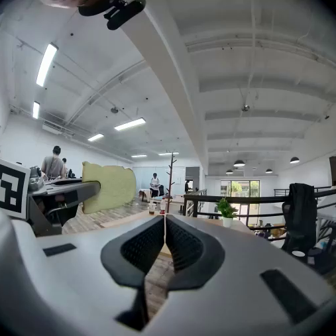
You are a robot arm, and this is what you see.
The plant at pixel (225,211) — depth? From where the picture was taken, the plant at pixel (225,211) is about 0.85m away.
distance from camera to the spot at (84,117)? The camera's distance to the spot at (84,117) comes out to 3.39m.
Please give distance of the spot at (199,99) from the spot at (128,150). The distance separating the spot at (199,99) and the spot at (128,150) is roughly 5.74m.
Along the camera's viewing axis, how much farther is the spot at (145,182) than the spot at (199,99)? With the spot at (199,99) set to zero depth, the spot at (145,182) sits at 4.13m.
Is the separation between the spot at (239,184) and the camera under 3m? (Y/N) N
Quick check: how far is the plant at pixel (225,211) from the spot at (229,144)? distance from the plant at pixel (225,211) to the spot at (229,144) is roughly 5.51m
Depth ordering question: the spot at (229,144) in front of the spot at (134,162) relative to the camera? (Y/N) Y
